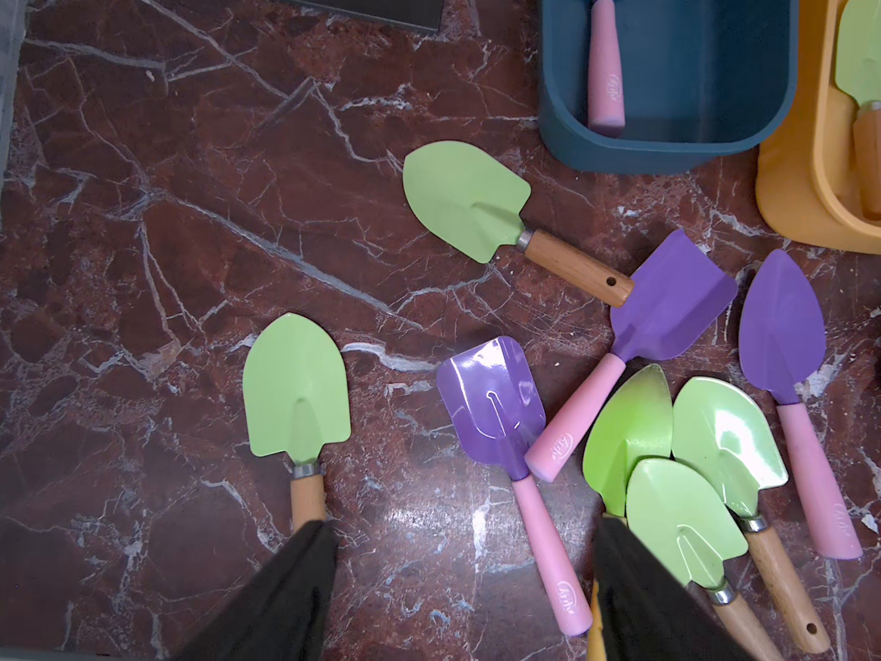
For 'the gripper does not have the green shovel located at (296, 400) on its ___ side' to be accurate in the camera view, which word goes in the blank, right or left?
A: right
B: left
A
After turning the image a quarter turn clockwise, would the purple shovel located at (487, 389) sit below or above the green shovel located at (296, 400)?
A: above
B: below
B
